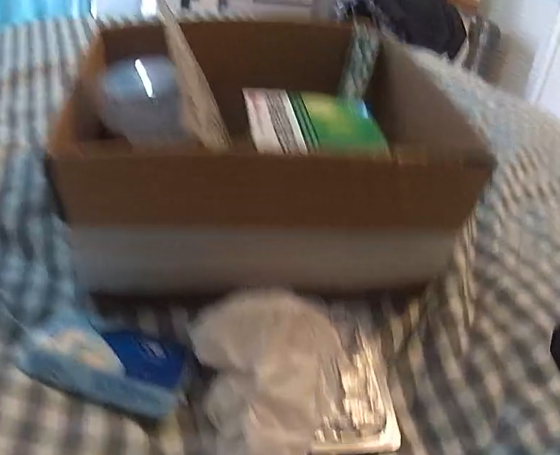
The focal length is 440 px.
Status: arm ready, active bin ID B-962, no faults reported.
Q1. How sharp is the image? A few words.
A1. Blurry and soft

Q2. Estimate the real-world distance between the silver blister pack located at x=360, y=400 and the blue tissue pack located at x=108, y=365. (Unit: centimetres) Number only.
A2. 12.3

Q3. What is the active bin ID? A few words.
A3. B-962

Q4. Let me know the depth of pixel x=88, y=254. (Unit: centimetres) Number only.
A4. 19.5

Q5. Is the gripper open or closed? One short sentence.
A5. The gripper can't be clearly seen in this photo, so I can't tell.

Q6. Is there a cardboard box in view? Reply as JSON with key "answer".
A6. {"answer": "yes"}

